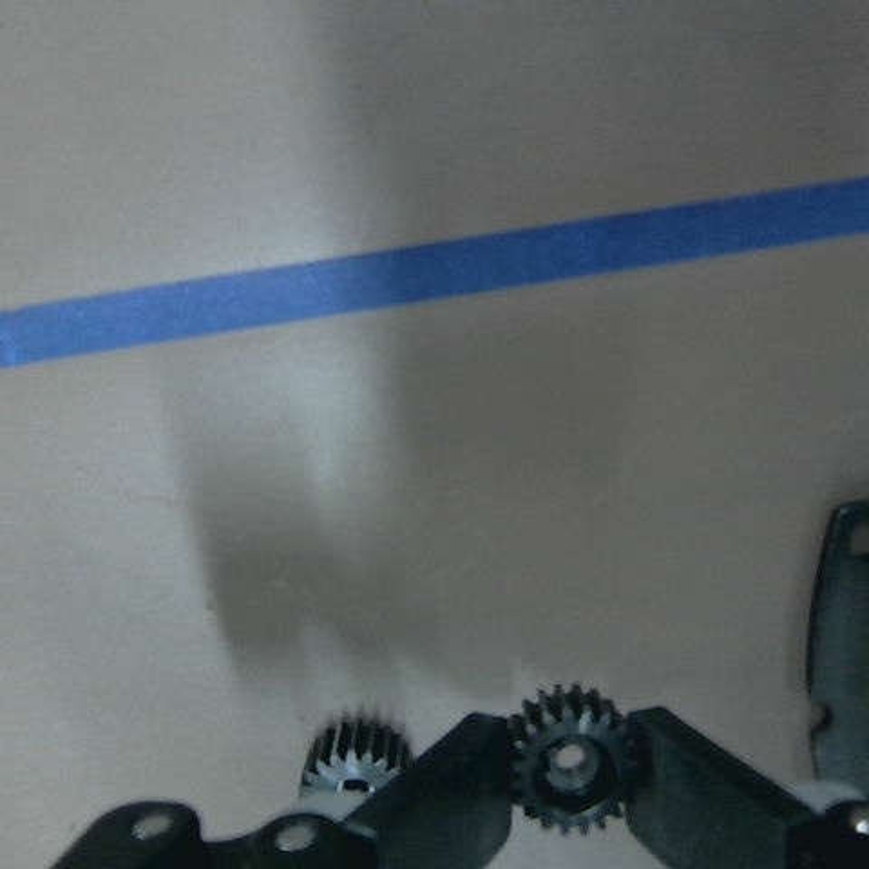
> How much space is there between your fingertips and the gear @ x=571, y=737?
roughly 1.1 inches
